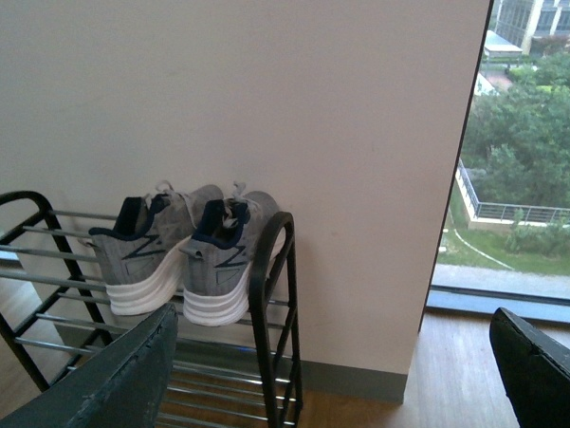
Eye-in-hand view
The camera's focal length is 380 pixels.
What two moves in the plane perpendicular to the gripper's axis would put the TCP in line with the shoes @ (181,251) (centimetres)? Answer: 14.0 cm to the left, then 15.0 cm down
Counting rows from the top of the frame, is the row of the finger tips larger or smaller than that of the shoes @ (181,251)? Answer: larger
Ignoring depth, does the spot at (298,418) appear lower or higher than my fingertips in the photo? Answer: lower
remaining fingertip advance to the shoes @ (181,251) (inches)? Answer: approximately 10.4 in
